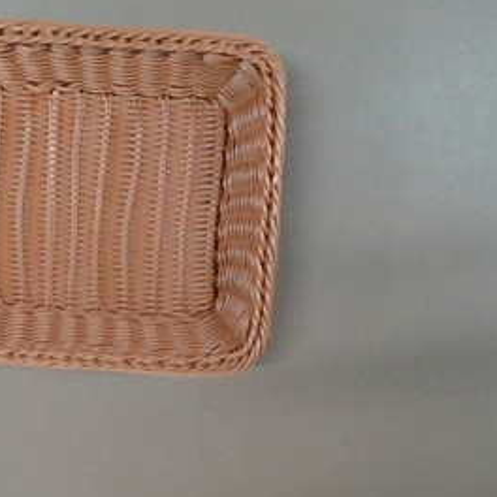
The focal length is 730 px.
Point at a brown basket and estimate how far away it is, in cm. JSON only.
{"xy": [44, 194], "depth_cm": 58.8}
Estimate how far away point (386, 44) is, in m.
0.570
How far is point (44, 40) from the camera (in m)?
0.514
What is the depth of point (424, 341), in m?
0.614
